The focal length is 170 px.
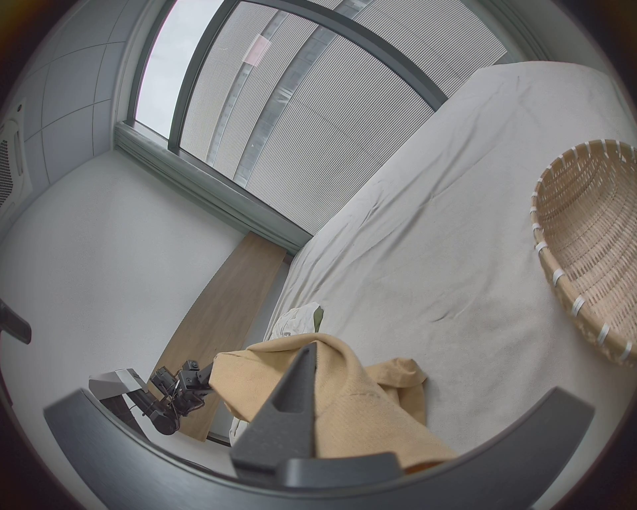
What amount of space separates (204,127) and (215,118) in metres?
0.150

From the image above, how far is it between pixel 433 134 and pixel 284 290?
4.007 feet

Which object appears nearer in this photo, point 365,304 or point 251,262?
point 365,304

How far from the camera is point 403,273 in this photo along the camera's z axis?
366 mm

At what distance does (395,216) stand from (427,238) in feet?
0.590

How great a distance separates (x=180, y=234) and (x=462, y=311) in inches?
63.62

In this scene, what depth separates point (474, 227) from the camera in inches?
9.88

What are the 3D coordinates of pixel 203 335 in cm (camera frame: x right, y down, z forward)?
(-66.7, 46.1, 83.1)

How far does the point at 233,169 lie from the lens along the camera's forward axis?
127.4cm

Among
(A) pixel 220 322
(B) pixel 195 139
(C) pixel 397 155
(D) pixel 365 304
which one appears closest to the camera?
(D) pixel 365 304

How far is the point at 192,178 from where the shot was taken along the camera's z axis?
45.29 inches

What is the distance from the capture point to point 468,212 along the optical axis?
0.904ft

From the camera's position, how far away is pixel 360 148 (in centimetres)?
101.5

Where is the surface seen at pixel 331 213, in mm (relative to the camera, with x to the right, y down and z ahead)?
(102, -343, 1358)

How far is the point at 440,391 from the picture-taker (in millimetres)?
166

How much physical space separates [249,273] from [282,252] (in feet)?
1.280

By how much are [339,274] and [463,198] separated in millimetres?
454

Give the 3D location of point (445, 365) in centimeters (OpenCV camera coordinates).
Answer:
(18.0, 15.6, 18.5)

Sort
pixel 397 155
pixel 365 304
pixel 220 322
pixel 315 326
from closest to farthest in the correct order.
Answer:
pixel 365 304
pixel 315 326
pixel 397 155
pixel 220 322

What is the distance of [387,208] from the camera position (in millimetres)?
595

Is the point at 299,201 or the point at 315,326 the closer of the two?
the point at 315,326

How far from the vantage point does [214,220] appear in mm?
1385

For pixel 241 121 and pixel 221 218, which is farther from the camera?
pixel 221 218
